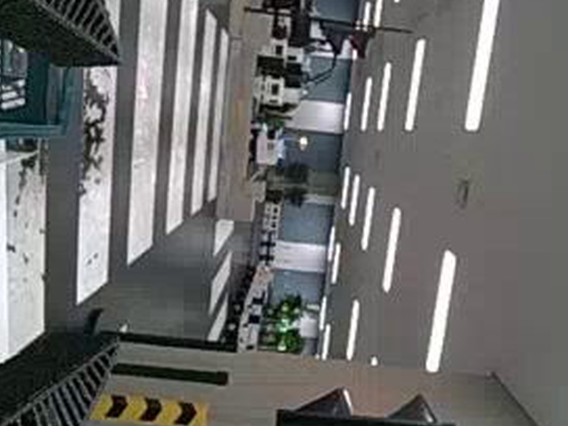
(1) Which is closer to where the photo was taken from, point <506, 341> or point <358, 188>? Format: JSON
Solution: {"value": "point <506, 341>"}
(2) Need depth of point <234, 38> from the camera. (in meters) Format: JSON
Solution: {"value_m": 6.13}
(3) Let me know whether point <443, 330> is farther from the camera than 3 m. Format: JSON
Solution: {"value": true}
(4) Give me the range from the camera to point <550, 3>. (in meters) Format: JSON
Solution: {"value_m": 2.93}
